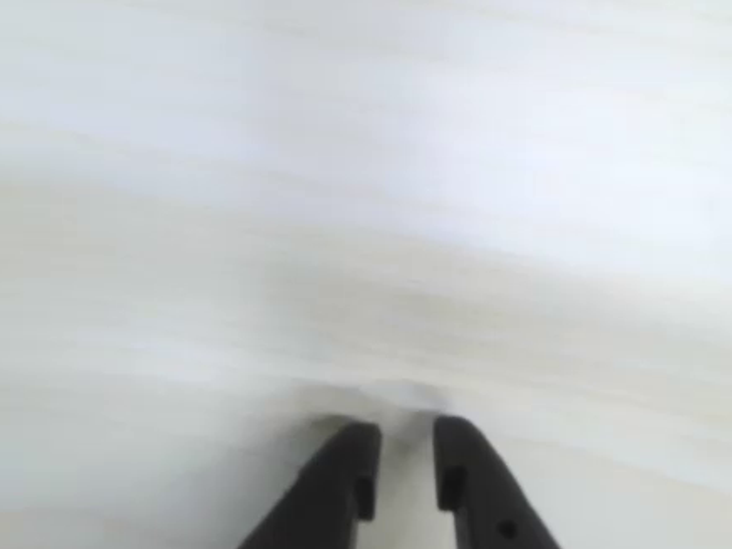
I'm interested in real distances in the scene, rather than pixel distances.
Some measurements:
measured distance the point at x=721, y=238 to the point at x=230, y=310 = 10.9 cm
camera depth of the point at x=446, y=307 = 13.0 cm
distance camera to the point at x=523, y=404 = 13.3 cm
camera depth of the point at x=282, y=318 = 12.7 cm
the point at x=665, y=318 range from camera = 13.5 cm
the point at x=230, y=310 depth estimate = 12.6 cm
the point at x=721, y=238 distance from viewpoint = 13.4 cm
